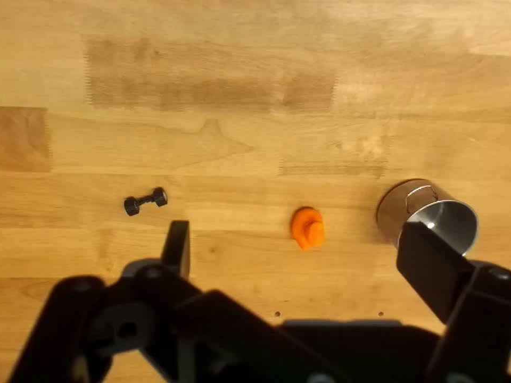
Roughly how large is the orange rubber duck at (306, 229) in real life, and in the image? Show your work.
True size ≈ 5.4 cm
Edges: (303, 206), (310, 248)
Size in pixels = √((310 − 303)² + (248 − 206)²) = 43 px
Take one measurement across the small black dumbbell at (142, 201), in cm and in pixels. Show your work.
True size ≈ 5.5 cm
Edges: (124, 208), (166, 194)
Size in pixels = √((166 − 124)² + (208 − 194)²) = 44 px
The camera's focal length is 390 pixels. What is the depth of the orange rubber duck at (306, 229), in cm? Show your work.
Distance from the camera = focal length × true size / size in pixels = 390 × 5.4 / 43 = 49.0 cm
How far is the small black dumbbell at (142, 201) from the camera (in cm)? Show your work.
Distance from the camera = focal length × true size / size in pixels = 390 × 5.5 / 44 = 48.8 cm
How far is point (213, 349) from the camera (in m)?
0.09
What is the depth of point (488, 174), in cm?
49.8
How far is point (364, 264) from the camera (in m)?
0.55
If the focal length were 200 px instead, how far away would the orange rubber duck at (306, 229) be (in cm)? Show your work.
Distance from the camera = focal length × true size / size in pixels = 200 × 5.4 / 43 = 25.1 cm
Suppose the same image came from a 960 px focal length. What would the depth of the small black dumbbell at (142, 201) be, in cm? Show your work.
Distance from the camera = focal length × true size / size in pixels = 960 × 5.5 / 44 = 120.0 cm
